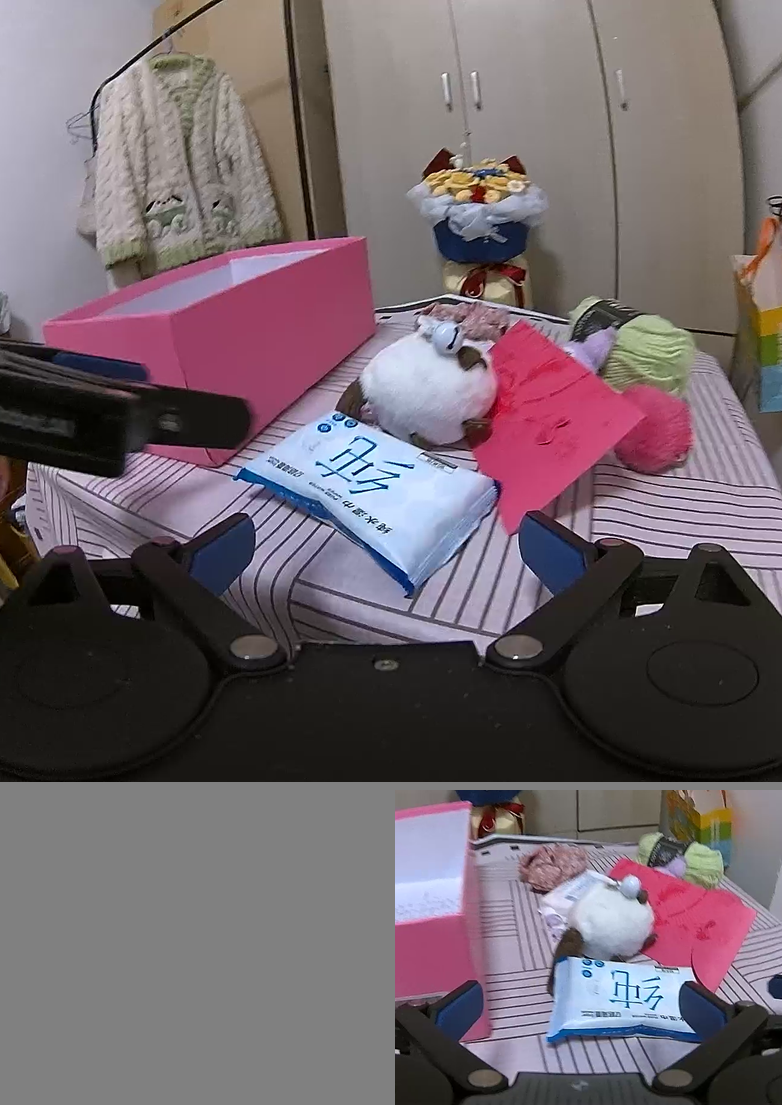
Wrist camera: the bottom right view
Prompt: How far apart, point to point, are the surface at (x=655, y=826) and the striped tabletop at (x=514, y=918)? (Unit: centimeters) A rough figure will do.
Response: 105cm

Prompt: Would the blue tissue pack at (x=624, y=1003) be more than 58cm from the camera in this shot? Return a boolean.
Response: False

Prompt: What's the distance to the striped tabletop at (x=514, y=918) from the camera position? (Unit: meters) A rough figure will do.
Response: 0.37m

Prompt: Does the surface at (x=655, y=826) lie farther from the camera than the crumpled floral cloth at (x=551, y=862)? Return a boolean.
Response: True

